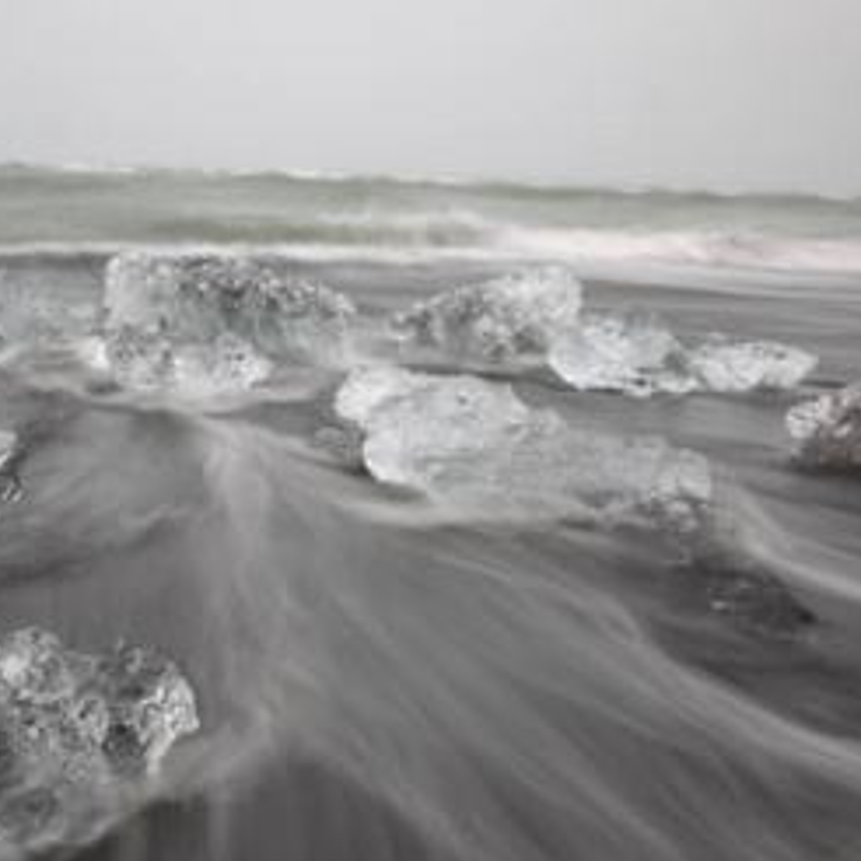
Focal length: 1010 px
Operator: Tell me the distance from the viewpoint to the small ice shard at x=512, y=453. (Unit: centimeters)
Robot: Around 232.4 centimeters.
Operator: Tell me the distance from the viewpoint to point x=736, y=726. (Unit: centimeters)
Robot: Around 164.5 centimeters.
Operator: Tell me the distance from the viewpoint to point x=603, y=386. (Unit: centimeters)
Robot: Around 331.3 centimeters.
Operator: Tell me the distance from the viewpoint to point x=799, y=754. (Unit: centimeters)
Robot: Around 159.5 centimeters.
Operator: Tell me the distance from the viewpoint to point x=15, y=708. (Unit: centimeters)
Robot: Around 142.7 centimeters.
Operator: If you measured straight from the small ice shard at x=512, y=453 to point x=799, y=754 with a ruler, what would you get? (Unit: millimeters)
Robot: Around 954 millimeters.
